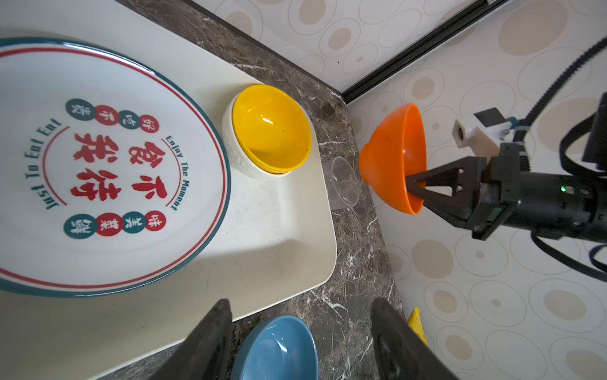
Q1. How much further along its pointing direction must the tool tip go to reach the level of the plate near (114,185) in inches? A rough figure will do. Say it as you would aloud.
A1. four inches

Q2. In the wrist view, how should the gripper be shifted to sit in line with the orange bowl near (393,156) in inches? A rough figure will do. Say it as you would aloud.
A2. right by four inches, up by one inch

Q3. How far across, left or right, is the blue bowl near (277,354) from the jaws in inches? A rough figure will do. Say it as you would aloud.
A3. left by one inch

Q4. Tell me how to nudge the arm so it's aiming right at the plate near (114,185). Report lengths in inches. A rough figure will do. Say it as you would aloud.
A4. left by six inches, up by zero inches

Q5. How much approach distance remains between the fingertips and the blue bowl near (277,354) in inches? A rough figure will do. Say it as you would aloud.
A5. four inches

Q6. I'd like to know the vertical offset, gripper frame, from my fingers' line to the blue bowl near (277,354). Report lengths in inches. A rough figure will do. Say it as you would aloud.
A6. down by eight inches

